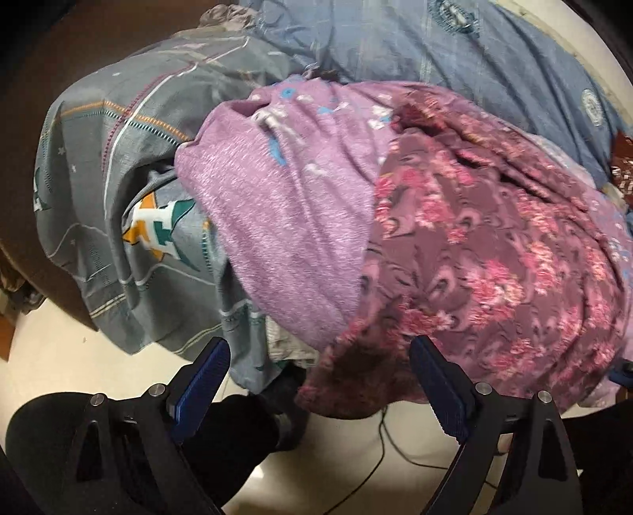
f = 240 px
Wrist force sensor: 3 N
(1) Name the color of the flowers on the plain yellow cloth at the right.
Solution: The cloth is maroon, with pink flowers.
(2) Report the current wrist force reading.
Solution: 3 N
(3) Estimate depth: the point at (402, 177). [millimeters]
Solution: 180
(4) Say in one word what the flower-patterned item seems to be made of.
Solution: Fabric
(5) I'd like the distance from the camera to the spot seen at (162, 227). [millimeters]
Solution: 189
(6) camera to the lilac fleece cloth seen at (284, 206) distance pls
[millimeters]
Solution: 153
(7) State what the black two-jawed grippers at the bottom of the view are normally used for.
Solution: They are used for grasping and holding objects.
